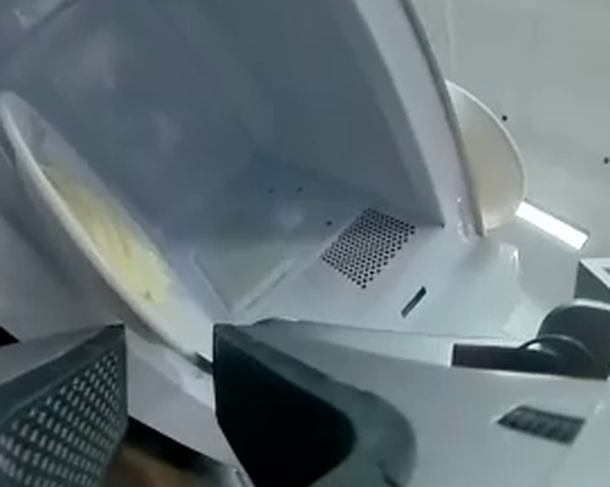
- lens-to-point [404, 142] distance (cm): 19.2
- point [173, 90] observed depth (cm): 32.3
- point [288, 306] camera depth (cm): 24.7
- depth to point [169, 212] (cm): 37.9
